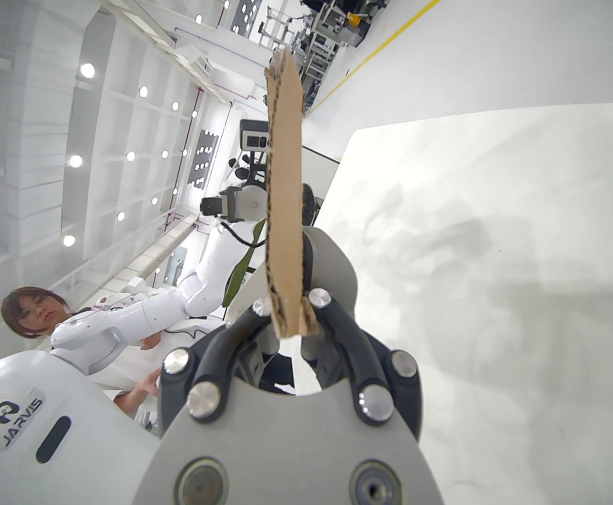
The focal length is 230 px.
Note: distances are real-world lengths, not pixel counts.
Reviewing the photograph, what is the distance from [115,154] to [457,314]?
21.142 ft

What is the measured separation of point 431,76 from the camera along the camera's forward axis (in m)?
1.386

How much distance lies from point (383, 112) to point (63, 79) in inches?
206.84

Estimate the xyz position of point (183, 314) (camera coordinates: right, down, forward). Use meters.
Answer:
(-0.326, 0.209, 0.611)

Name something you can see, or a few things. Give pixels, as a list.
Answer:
- carton (285, 191)

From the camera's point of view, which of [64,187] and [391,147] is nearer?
[391,147]

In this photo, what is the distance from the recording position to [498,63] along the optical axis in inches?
37.24

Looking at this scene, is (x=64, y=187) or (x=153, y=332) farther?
(x=64, y=187)

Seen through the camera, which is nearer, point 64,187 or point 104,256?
point 64,187

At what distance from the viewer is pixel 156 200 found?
6432 mm

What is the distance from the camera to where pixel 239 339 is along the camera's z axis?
72 millimetres

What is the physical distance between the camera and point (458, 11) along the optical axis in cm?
130.6

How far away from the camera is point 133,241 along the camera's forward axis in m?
5.969

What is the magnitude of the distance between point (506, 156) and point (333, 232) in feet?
1.279

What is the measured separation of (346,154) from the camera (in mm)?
642

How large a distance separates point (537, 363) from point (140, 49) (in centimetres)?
662.0

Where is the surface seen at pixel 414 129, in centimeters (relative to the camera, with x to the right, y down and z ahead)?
(18.8, -18.2, 37.3)

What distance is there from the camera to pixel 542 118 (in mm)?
183
